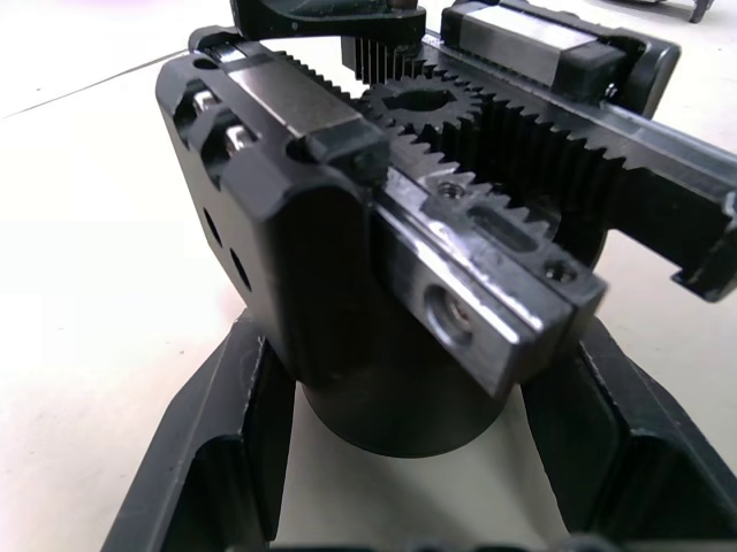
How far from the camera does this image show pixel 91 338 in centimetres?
10.8

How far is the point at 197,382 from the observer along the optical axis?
0.216ft

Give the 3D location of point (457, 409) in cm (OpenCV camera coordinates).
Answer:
(1.5, 2.3, 7.7)

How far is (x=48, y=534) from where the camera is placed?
7.7cm

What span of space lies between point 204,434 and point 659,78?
0.079 m

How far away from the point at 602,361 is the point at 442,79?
48 mm

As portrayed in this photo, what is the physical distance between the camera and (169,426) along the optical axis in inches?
2.39

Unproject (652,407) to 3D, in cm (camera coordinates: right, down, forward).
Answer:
(3.9, 1.8, 6.1)

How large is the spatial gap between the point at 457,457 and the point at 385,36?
0.253 feet

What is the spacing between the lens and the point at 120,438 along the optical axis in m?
0.090

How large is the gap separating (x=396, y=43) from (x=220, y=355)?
58 millimetres

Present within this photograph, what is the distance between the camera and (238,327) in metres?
0.074

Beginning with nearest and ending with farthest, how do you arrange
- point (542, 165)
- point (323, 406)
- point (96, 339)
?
point (542, 165)
point (323, 406)
point (96, 339)

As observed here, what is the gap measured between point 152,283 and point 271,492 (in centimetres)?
7.4

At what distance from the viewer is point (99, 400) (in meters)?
0.096

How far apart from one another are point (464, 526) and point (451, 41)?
0.271 feet

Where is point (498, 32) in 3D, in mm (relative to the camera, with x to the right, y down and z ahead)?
(20, -36, 67)

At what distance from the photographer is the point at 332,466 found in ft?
0.289

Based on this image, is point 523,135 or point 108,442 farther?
point 108,442

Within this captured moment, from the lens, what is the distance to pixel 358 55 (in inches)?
3.10

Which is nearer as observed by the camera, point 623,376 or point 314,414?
point 623,376

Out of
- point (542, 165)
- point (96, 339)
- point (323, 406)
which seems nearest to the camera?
point (542, 165)

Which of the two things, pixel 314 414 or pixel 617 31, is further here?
pixel 314 414
